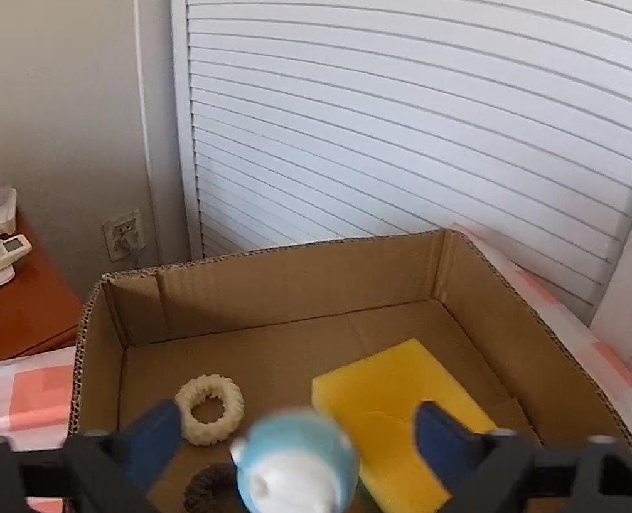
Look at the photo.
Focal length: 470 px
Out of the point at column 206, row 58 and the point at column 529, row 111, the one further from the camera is the point at column 206, row 58.
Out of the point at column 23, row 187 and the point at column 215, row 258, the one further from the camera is the point at column 23, row 187.
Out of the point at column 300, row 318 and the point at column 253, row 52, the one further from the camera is the point at column 253, row 52.
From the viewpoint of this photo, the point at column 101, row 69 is 70.7 centimeters away.
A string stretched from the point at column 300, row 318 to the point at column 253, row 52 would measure 45.6 centimeters.
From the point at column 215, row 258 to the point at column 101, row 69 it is 61.1 centimeters.
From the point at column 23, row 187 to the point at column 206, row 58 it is 38.4 centimeters.
